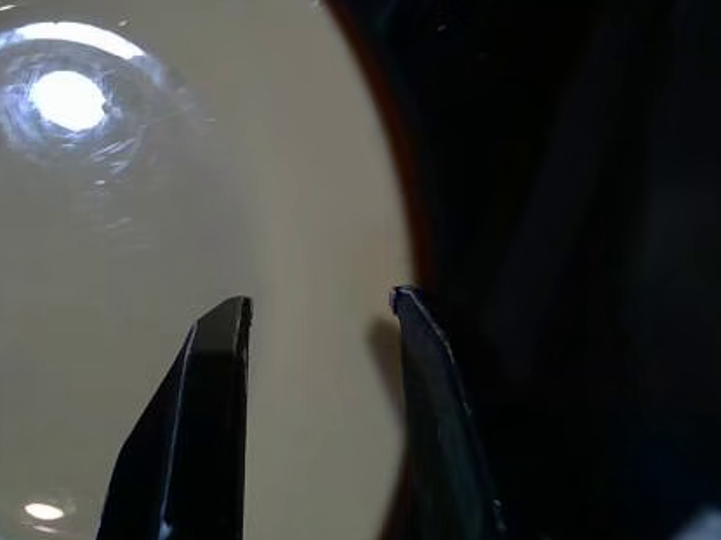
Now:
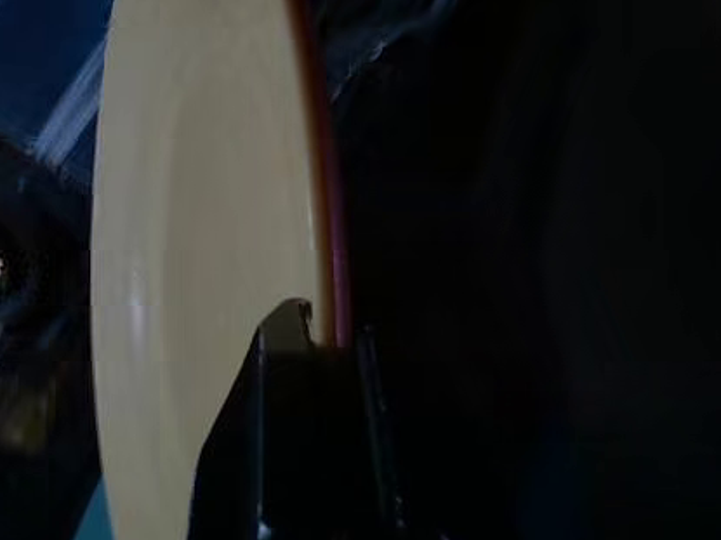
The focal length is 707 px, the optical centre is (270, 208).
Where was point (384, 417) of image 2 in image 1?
on the gripper
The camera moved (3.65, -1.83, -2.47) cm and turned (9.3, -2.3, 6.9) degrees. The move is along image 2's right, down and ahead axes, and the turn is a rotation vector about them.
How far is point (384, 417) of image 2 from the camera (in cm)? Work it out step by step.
Match in image 1: it moves with the camera, so can't triangulate
Depth ≈ 7.7 cm
